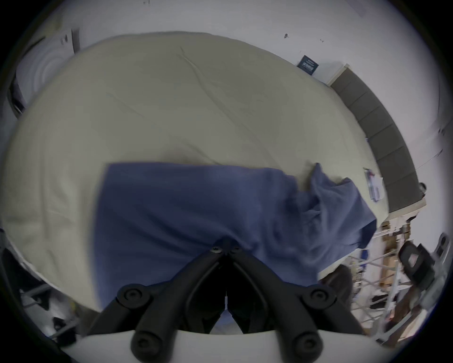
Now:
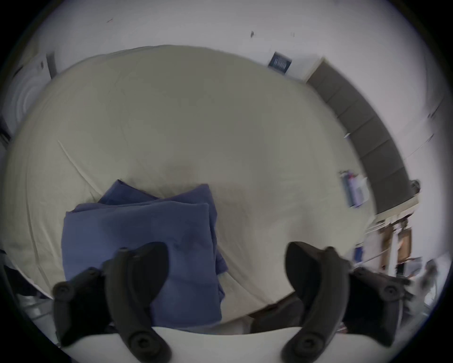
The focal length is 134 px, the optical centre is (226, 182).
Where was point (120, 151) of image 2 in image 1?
[187, 89]
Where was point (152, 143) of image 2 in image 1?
[225, 90]
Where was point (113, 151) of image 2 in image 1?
[177, 88]
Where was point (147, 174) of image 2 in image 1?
[228, 117]
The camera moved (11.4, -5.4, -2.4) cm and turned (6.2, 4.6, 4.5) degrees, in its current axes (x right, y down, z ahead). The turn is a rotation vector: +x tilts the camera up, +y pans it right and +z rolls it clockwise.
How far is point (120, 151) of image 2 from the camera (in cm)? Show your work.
Same point in image 1: (187, 89)
Lens distortion: too large to triangulate
Estimated depth: about 18.9 cm
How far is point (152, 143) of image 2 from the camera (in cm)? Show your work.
Same point in image 1: (225, 90)
Lens distortion: too large to triangulate
Estimated depth: about 22.4 cm
